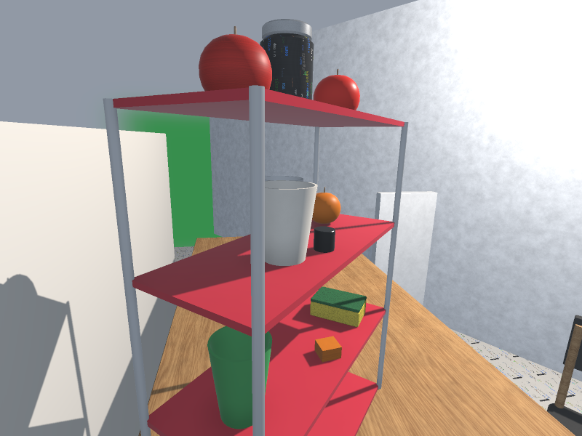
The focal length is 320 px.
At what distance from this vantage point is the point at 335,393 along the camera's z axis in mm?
675

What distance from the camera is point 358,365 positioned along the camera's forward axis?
770 mm

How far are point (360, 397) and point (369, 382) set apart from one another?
0.050 meters

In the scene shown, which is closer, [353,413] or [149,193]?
[353,413]

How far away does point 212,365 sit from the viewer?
1.200 feet

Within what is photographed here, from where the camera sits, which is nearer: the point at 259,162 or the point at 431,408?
the point at 259,162

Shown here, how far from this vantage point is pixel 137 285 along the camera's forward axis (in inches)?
13.41

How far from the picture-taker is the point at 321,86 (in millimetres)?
532

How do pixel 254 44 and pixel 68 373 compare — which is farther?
pixel 68 373

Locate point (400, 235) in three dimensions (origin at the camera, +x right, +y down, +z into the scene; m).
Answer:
(0.848, 0.138, 2.488)

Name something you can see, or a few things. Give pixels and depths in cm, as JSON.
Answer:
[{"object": "cup", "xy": [287, 220], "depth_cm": 36.9}, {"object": "sponge", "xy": [338, 306], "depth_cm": 59.5}, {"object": "cylinder", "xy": [324, 239], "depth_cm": 43.4}, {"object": "jar", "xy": [289, 56], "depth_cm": 38.2}]

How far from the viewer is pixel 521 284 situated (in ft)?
7.250

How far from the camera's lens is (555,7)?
1874 mm

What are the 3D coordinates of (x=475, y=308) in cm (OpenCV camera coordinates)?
(140.6, 69.0, 244.8)

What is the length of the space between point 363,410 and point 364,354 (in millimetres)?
187

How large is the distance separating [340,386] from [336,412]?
0.071 metres

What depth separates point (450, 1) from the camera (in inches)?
88.60

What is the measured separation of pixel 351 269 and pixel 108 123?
1162 mm
